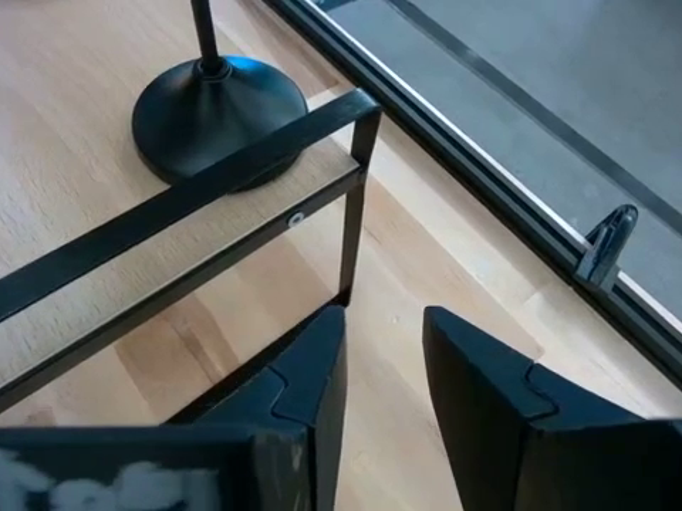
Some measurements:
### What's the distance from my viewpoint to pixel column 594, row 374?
29.7 centimeters

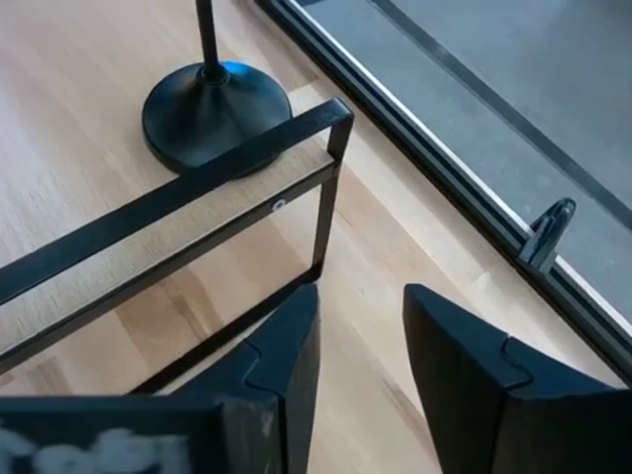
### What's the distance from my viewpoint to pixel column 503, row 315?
32.6 centimeters

